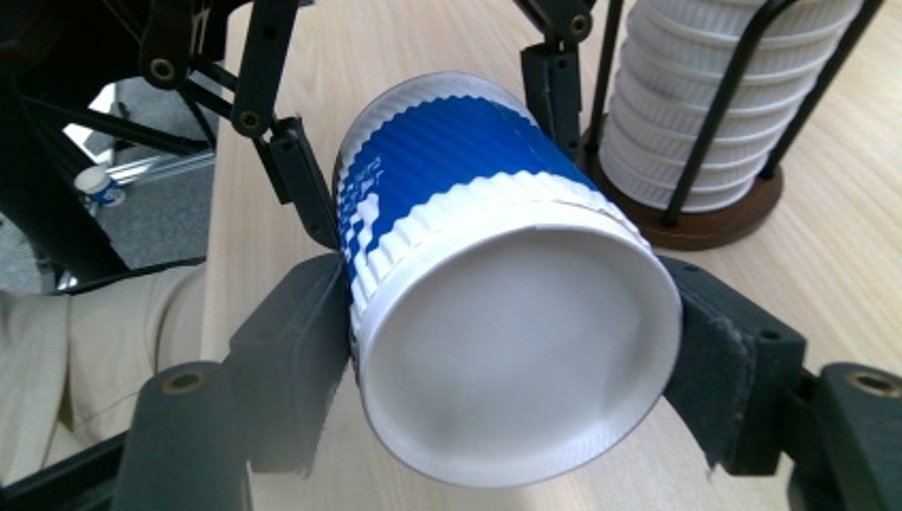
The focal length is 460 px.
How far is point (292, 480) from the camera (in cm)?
19.5
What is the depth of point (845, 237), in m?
0.231
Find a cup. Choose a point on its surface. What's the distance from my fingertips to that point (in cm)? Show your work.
Where the fingertips would meet: pixel (487, 281), depth ≈ 11.2 cm
Cup: pixel (515, 299), depth ≈ 7.4 cm
Ahead = object depth - fingertip depth = 7.4 - 11.2 = -3.8 cm
Right of the fingertips ≈ 0.2 cm
Down from the fingertips ≈ 0.1 cm
Straight-line distance = √(ahead² + right² + down²) = √((-3.8)² + 0.2² + 0.1²) = 3.8 cm
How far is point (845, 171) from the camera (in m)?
0.254
